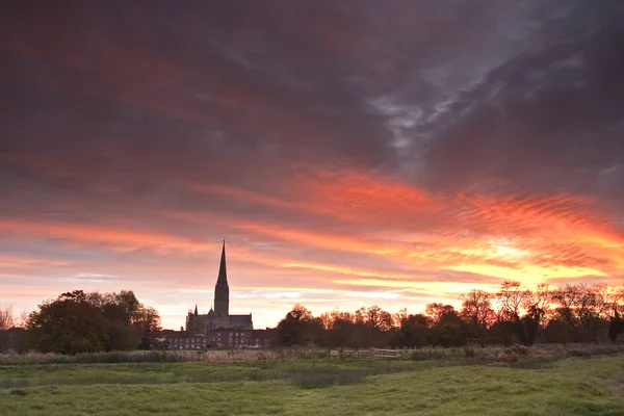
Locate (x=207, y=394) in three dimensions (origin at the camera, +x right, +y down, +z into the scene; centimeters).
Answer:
(-512, 915, 2475)

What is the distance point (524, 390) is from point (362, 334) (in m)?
59.1

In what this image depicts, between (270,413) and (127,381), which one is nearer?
(270,413)

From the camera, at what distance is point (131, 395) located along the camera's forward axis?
2345cm

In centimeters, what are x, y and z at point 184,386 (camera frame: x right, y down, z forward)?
(-704, 985, 2789)

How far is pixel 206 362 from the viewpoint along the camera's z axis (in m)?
47.3

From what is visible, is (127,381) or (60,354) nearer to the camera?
(127,381)

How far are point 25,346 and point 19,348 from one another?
3039 millimetres

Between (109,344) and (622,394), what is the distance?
2530 inches

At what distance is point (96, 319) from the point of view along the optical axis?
5947cm

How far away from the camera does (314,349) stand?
226 ft

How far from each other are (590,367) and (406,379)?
46.1 ft

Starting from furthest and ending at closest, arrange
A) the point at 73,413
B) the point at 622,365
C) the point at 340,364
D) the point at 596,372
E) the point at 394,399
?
the point at 340,364
the point at 622,365
the point at 596,372
the point at 394,399
the point at 73,413

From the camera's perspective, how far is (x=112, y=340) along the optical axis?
71.3 metres

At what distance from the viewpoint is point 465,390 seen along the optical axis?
23078mm

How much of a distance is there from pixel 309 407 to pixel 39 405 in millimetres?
10932

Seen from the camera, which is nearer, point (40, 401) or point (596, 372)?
point (40, 401)

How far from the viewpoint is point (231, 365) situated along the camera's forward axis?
44.5 m

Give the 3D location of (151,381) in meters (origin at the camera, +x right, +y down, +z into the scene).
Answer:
(-10.41, 11.22, 32.72)

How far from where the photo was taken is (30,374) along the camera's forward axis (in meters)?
36.0

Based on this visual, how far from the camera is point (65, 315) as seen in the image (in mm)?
57188

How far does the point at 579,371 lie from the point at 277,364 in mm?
25589

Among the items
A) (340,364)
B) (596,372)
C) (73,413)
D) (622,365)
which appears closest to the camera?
(73,413)
